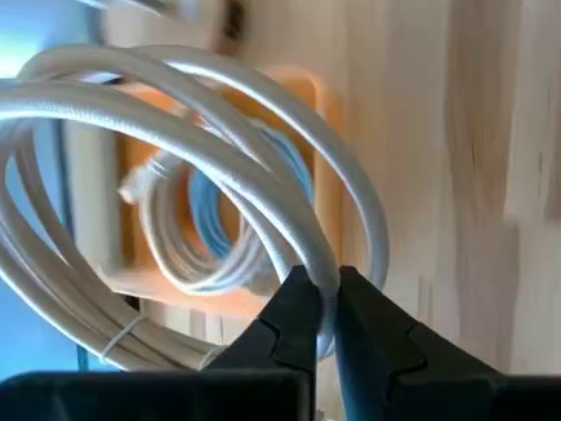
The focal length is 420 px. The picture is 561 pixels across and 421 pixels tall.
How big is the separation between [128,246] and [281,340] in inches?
16.93

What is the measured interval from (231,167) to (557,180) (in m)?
0.26

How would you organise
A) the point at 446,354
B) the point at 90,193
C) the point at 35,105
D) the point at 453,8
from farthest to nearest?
the point at 90,193
the point at 453,8
the point at 35,105
the point at 446,354

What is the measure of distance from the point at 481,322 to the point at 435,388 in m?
0.30

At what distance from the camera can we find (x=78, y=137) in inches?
16.44

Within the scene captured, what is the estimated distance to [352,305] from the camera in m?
0.08

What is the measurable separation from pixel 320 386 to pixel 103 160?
0.31 metres

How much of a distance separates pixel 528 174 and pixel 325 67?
169 millimetres

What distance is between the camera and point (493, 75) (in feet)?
0.92

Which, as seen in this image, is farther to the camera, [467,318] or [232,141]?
[467,318]

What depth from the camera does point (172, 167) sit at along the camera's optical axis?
1.231ft

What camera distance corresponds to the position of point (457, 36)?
288 millimetres

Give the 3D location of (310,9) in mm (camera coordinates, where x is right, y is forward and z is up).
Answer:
(24, 335, 159)

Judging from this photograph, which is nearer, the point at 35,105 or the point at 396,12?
the point at 35,105

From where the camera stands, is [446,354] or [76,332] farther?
[76,332]

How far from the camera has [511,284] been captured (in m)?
0.29

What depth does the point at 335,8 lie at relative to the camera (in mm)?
325

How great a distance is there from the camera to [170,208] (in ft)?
1.27

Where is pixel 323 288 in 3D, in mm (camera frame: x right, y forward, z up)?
(9, 92, -17)

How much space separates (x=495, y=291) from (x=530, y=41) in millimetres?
170

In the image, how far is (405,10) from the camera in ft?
0.99

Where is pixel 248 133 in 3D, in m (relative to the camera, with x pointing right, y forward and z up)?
(-0.008, 0.103, 0.019)

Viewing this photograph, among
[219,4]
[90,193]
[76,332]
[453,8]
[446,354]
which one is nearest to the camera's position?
[446,354]
